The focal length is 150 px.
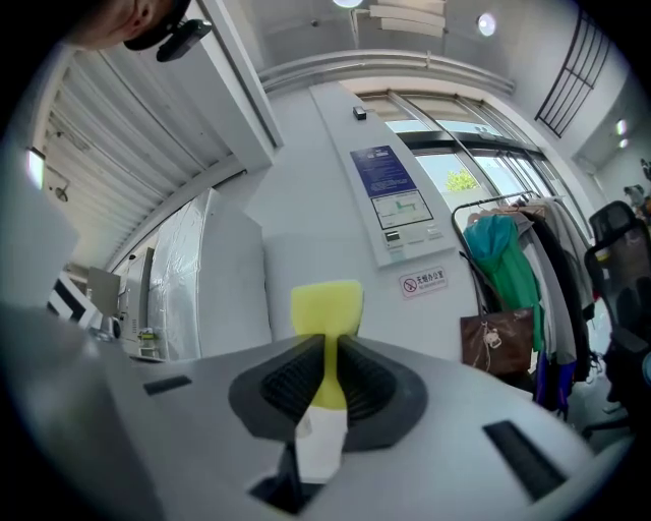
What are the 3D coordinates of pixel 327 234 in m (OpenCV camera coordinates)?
(-0.019, -0.136, 0.838)

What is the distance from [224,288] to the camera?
453mm

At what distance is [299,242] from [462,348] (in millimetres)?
1006

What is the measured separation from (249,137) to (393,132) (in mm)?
1135

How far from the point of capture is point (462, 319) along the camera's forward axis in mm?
572

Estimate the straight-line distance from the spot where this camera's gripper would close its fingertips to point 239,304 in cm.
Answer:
52.7

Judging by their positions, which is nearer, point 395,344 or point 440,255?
point 395,344

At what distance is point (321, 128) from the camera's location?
121.4cm

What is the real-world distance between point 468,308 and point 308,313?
2.852 feet

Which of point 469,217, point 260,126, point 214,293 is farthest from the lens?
point 260,126

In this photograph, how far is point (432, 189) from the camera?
784 mm

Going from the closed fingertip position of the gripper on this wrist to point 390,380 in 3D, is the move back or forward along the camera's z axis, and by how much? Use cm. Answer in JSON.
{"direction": "back", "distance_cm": 5.5}

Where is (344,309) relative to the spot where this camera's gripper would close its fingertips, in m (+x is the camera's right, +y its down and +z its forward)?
(0.018, -0.014, 0.009)

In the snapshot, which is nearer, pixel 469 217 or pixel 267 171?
pixel 469 217

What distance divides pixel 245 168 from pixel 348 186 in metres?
0.913

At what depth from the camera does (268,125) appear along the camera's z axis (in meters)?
1.025

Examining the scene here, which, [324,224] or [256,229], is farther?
[324,224]

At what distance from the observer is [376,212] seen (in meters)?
0.791

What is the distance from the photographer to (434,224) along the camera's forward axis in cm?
71.4

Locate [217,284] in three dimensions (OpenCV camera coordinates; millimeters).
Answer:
(-365, 81, 426)

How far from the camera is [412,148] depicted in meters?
1.335

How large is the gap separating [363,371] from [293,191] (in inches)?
42.65

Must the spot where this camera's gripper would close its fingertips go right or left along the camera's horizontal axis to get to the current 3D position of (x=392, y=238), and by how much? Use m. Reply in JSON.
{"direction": "right", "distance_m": 0.314}

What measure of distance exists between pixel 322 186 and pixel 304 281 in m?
0.623

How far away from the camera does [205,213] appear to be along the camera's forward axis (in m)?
0.436

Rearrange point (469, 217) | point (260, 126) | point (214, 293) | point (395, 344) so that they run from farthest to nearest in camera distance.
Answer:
point (260, 126) → point (469, 217) → point (395, 344) → point (214, 293)

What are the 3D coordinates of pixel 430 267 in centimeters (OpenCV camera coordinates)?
(50.8, 4.0, 69.8)
